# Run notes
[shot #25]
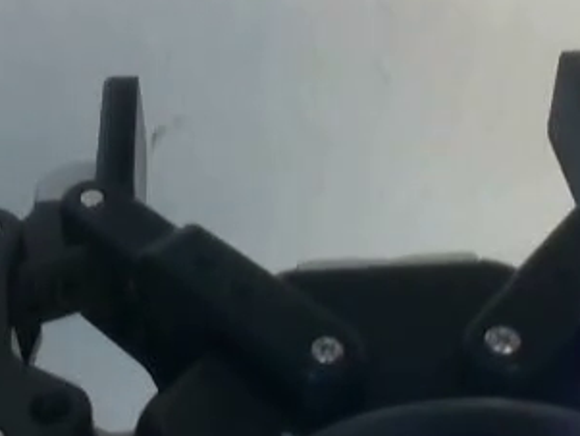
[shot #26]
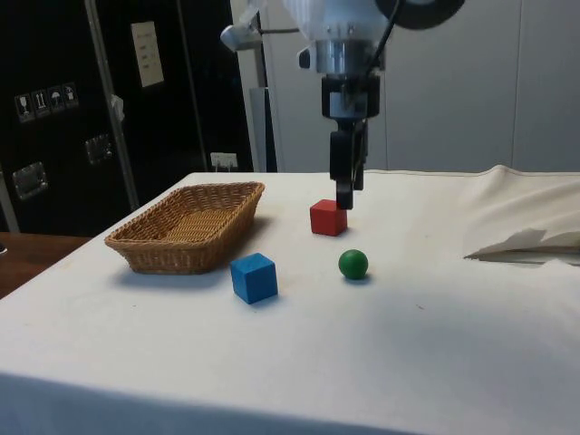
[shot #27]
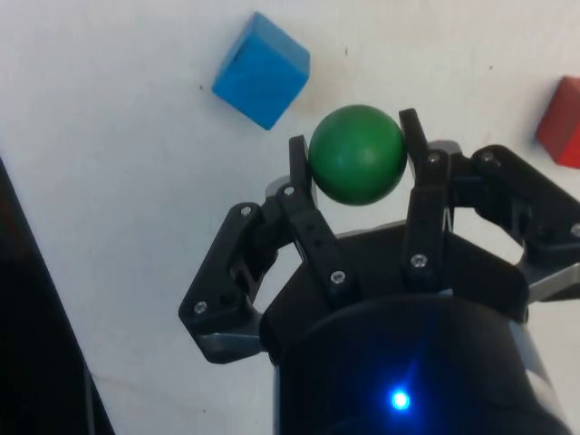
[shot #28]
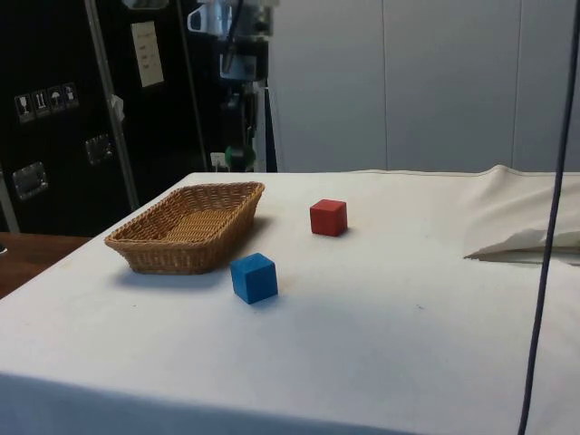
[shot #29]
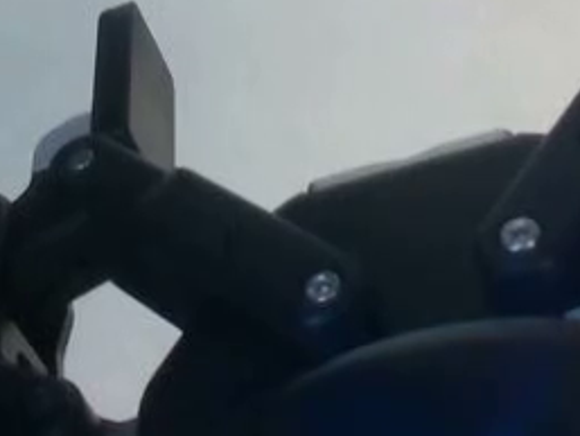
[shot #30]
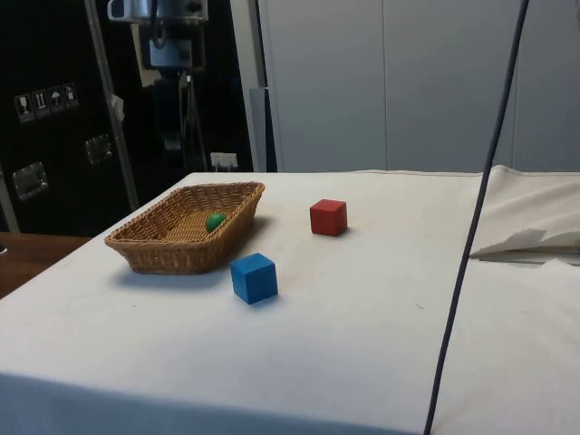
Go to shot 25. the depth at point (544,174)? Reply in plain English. Depth: 42.5 cm.
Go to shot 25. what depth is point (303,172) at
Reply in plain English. About 42.4 cm from the camera.
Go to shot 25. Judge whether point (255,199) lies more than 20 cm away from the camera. Yes.
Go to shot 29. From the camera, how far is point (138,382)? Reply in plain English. 64.7 cm from the camera.
